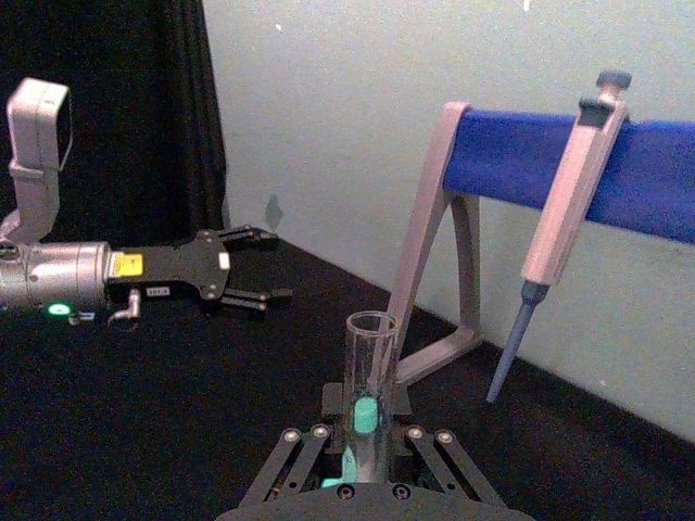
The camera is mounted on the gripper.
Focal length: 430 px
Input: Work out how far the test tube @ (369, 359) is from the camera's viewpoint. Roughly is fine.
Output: 14 centimeters
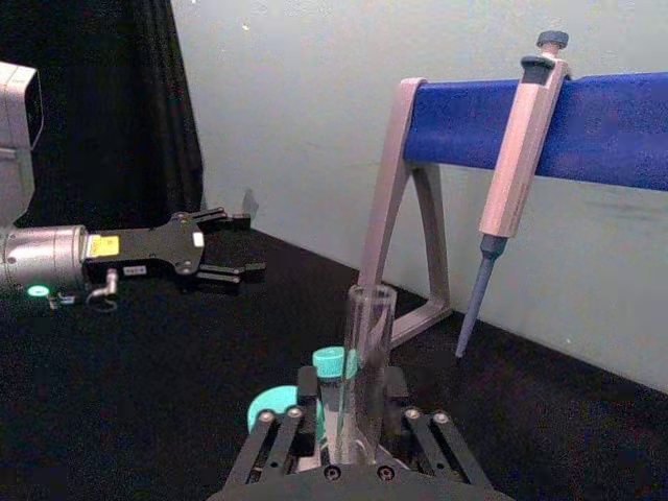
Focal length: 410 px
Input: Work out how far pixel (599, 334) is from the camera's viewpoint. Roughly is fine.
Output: 41 centimeters
